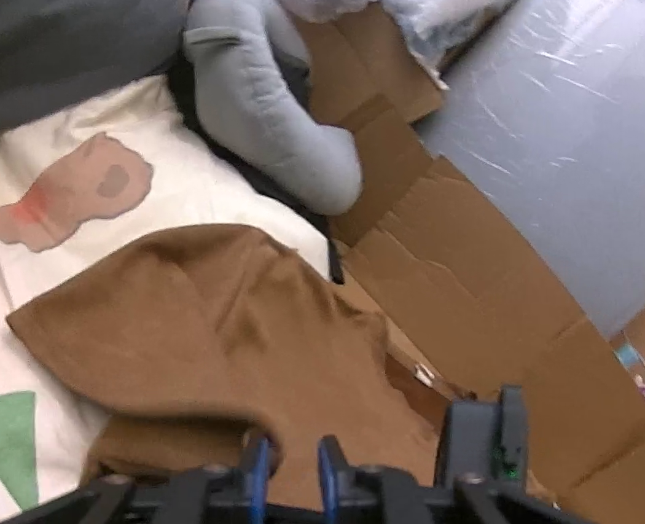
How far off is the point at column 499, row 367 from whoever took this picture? 55.0 cm
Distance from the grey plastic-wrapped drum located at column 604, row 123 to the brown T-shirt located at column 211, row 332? 54.3 cm
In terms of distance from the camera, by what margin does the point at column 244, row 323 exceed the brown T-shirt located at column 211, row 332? 4.3 cm
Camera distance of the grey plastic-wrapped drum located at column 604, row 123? 49.0 cm
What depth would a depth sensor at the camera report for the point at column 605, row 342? 49.4 cm
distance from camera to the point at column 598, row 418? 50.4 cm
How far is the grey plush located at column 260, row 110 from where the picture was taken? 38.9 cm
